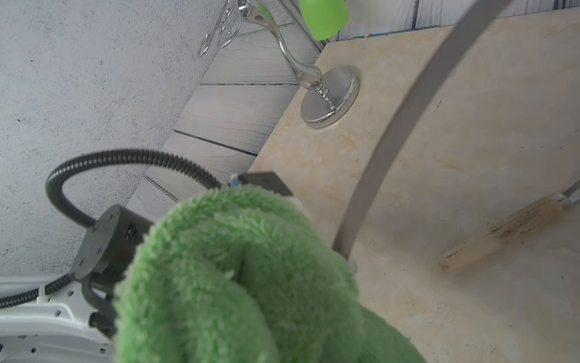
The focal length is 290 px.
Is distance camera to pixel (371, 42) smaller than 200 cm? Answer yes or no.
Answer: Yes.
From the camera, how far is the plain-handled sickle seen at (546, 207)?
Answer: About 32.4 cm.
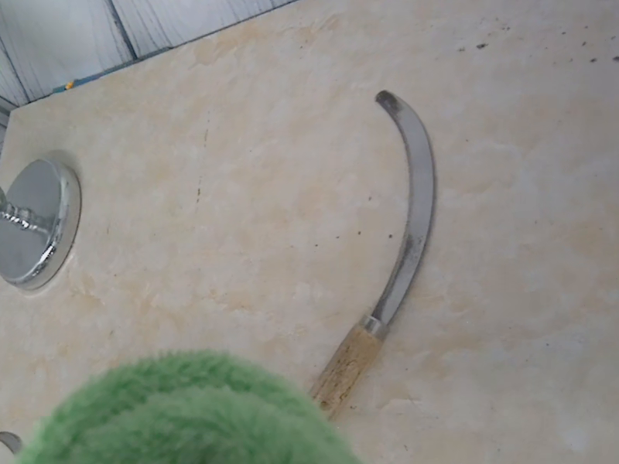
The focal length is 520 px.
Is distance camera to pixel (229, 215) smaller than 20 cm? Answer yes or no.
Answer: No.
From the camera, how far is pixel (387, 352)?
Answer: About 33.4 cm.
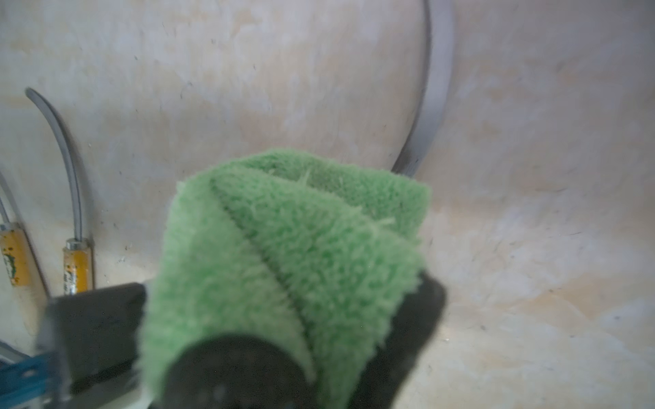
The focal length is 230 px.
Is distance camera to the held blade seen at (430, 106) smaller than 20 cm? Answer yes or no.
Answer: Yes.
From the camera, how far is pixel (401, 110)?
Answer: About 15.4 cm.
